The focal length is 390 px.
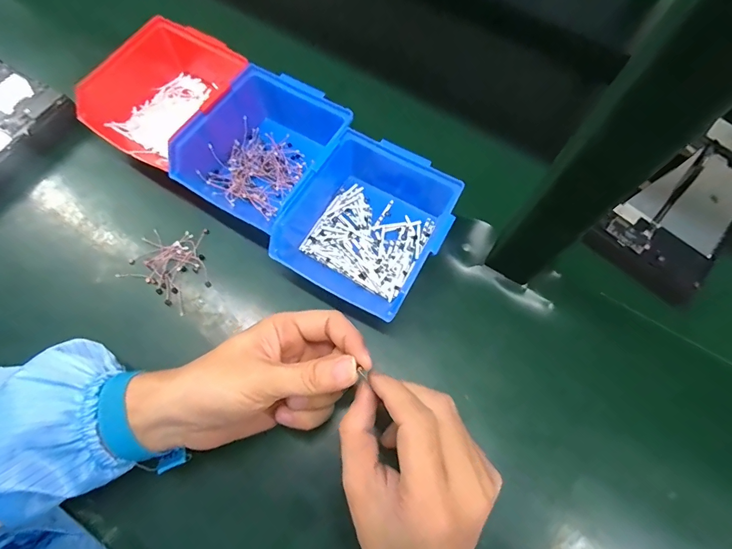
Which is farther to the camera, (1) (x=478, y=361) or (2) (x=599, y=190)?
(1) (x=478, y=361)

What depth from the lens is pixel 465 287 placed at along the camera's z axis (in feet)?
1.22

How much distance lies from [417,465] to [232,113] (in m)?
0.35

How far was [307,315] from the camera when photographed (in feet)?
0.88

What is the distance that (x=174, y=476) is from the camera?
1.035 ft

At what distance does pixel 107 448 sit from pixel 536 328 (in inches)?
13.58

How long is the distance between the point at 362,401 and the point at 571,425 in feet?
0.69

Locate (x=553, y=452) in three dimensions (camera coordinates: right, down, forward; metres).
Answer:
(0.156, 0.148, 0.327)

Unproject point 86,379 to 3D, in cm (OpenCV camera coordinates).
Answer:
(-18.6, 7.0, 26.1)

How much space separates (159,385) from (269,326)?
0.08 meters

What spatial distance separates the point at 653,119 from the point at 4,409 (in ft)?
1.31

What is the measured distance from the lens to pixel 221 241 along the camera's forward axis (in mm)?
384

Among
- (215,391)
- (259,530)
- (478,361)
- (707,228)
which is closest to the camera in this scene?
(215,391)

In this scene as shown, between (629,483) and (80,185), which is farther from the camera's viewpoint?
(80,185)

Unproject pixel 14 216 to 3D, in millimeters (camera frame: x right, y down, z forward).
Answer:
(-346, -57, 387)

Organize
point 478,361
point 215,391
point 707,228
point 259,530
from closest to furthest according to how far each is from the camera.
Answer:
point 215,391 → point 259,530 → point 478,361 → point 707,228

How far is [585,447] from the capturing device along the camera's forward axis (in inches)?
12.97

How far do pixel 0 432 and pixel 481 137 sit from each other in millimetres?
627

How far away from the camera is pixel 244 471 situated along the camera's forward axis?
32.5cm

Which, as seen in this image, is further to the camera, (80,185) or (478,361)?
(80,185)

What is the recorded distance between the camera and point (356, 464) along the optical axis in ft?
0.74

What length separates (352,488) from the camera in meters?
0.22

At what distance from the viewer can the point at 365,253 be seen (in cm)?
37.8
